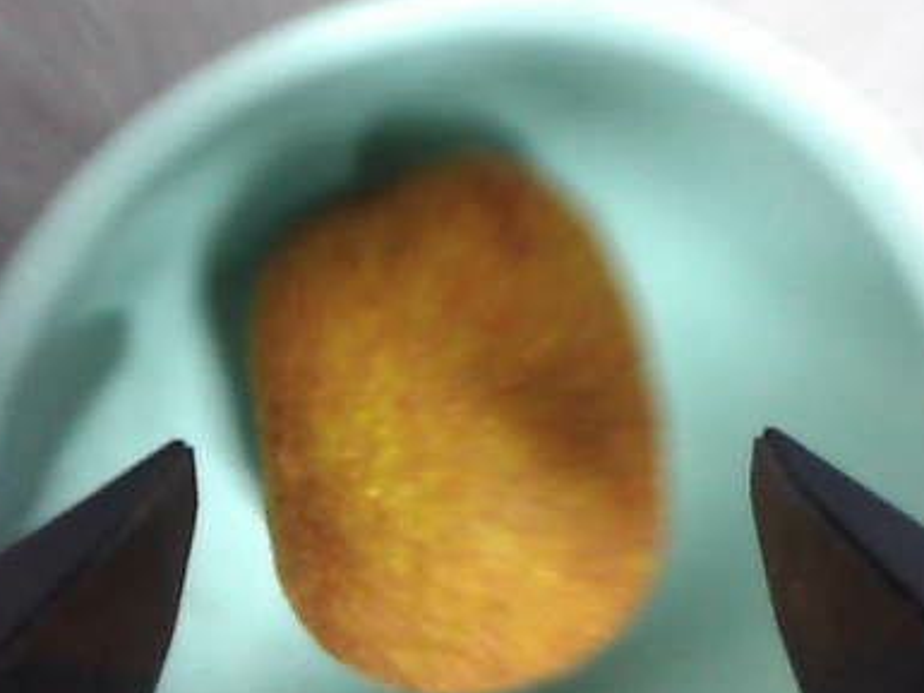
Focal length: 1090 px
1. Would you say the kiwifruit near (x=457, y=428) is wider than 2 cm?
yes
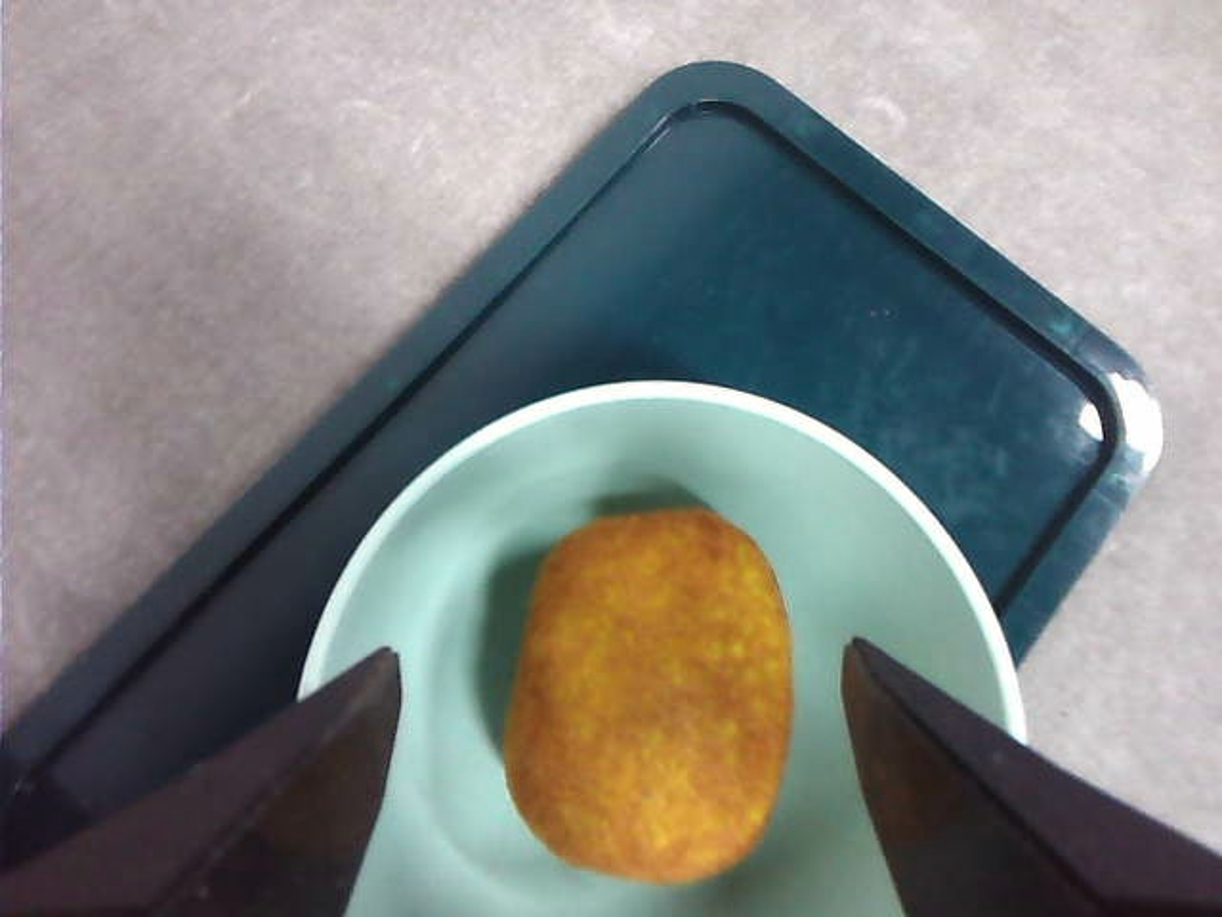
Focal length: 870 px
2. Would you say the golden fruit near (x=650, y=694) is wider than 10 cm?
no
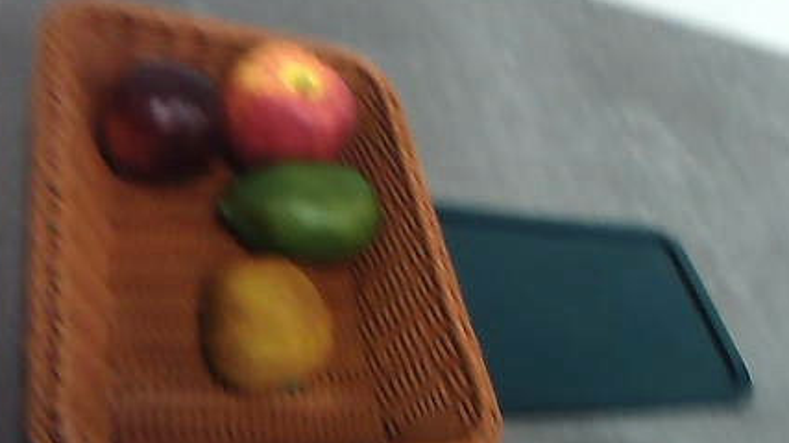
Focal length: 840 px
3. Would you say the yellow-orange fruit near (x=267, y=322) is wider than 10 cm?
no
